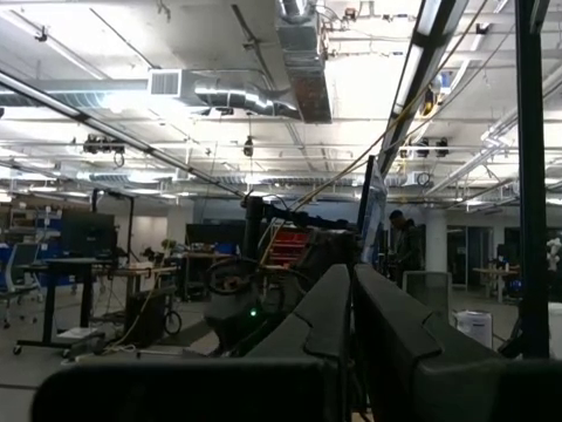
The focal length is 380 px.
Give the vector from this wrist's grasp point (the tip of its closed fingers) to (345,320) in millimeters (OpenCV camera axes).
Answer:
(-8, 1, -36)

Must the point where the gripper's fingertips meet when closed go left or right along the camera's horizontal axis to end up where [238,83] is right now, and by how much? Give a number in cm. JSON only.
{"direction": "left", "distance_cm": 41.8}

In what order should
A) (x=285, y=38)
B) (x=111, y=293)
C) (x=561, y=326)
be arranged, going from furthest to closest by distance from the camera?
(x=111, y=293) > (x=561, y=326) > (x=285, y=38)

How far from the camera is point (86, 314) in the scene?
13.483 ft

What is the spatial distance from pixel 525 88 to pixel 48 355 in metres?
4.350

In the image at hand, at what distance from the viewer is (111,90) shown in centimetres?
366.4

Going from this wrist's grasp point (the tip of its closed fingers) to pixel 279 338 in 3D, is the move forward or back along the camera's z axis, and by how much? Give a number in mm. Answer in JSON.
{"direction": "back", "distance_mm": 43}

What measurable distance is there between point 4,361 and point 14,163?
3009mm

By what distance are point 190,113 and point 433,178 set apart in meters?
3.405

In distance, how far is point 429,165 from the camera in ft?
17.422

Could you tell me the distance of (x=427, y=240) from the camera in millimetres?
5096

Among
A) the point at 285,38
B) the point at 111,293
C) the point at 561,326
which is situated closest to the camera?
the point at 285,38

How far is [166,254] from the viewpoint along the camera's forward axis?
5385 mm

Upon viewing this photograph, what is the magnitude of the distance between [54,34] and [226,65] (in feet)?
4.847

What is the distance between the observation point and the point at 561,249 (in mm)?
4824

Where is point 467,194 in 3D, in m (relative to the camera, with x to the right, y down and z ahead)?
(2.655, -0.243, 5.160)

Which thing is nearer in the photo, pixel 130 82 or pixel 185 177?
pixel 130 82

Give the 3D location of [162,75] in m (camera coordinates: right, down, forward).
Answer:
(-1.089, -1.250, 3.621)

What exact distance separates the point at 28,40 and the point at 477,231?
17.982 ft

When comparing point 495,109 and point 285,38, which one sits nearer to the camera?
point 285,38

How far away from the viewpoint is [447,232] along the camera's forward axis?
5.088m

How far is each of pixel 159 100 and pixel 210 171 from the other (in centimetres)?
210.5

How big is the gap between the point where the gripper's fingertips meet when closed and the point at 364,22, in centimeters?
308.7

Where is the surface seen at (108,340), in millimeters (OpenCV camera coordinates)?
(-1725, 1301, 3954)

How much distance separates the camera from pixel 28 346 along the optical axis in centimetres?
396.7

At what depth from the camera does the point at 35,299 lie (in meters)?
5.335

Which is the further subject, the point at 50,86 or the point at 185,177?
the point at 185,177
